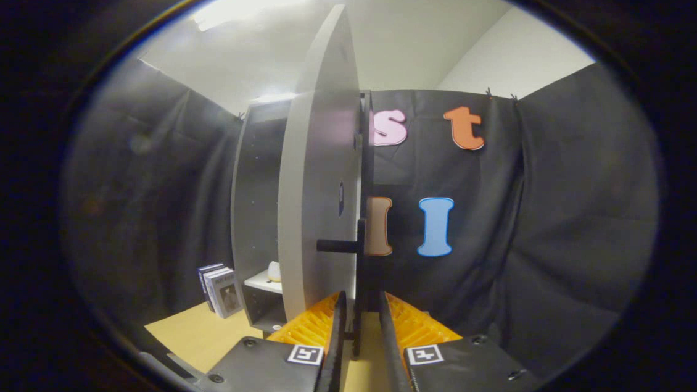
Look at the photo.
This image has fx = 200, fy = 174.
Question: Give an estimate of the distance between pixel (491,126) and the white shelf at pixel (264,282). Use millimeters. Just the number.
Answer: 1223

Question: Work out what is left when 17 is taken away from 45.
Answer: It leaves 28

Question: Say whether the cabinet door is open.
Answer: Yes, the cabinet door is open.

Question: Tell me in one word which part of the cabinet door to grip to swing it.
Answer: Handle

Question: What is the distance between the camera and pixel (519,261) (millimeters)? Just the number.
Answer: 616

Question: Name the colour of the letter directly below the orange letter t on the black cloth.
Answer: Blue

